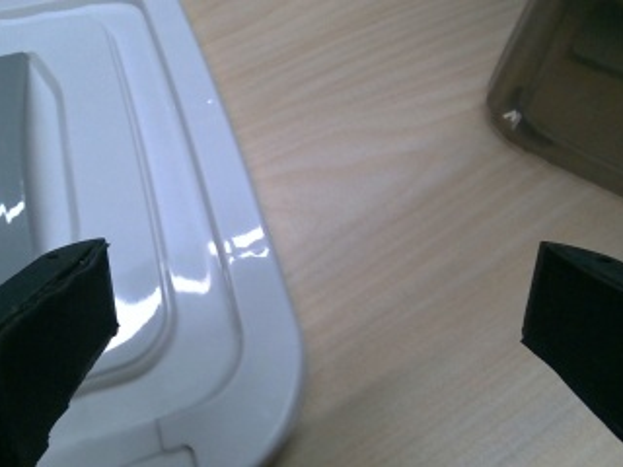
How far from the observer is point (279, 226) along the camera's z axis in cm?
15.8

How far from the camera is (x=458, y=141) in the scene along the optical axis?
18.8 centimetres

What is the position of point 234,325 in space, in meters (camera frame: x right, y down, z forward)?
(-0.026, 0.031, 0.139)

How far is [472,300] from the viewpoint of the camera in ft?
0.504

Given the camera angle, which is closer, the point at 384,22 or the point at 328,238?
the point at 328,238

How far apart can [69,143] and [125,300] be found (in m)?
0.072

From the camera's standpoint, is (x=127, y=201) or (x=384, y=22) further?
(x=384, y=22)

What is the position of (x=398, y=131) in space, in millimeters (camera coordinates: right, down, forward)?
(37, -44, 187)

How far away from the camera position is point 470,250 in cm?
16.3

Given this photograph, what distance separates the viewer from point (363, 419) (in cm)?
13.1

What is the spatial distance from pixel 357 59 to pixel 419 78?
1.22 inches

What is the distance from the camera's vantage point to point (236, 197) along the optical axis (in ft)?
0.524

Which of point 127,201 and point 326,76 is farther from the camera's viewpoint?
point 326,76

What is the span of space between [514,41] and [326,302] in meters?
0.133

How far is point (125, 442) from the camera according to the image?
0.119 meters

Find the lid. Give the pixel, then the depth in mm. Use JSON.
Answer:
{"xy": [63, 195], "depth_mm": 153}

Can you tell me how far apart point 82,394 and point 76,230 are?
0.189 ft

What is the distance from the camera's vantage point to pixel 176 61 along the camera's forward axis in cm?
18.5
